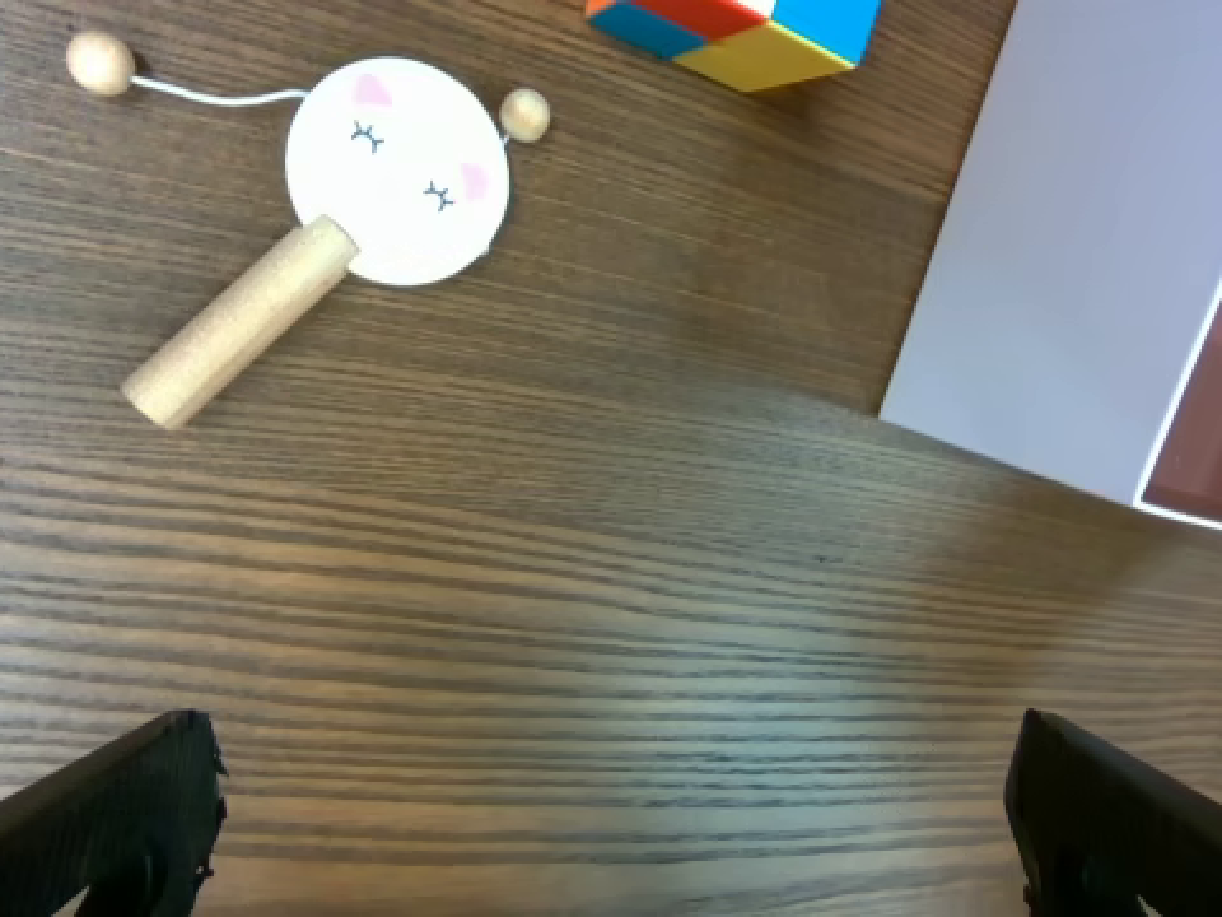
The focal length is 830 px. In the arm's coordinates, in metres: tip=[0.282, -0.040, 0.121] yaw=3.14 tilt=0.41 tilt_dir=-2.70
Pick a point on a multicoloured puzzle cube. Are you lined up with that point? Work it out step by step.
Multicoloured puzzle cube: at (759, 42)
Spot straight below the gripper: (423, 450)
Error right in the image ≈ 0.073 m
Error up in the image ≈ 0.098 m
Image right, in the arm's axes = (cos(yaw), sin(yaw)) = (cos(3.14), sin(3.14)) = (-1.000, 0.002)
Image up, in the arm's axes = (-sin(yaw), cos(yaw)) = (-0.002, -1.000)
Move = error right × image right + error up × image up = 0.073 × (-1.000, 0.002) + 0.098 × (-0.002, -1.000) = (-0.073, -0.098) m
Target = tip + move = (0.282, -0.040) + (-0.073, -0.098) = (0.209, -0.138) m
Distance to move = √((-0.073)² + (-0.098)²) = 0.122 m
Lined up (within 0.02 m)? 0.122 ≥ 0.02, so no
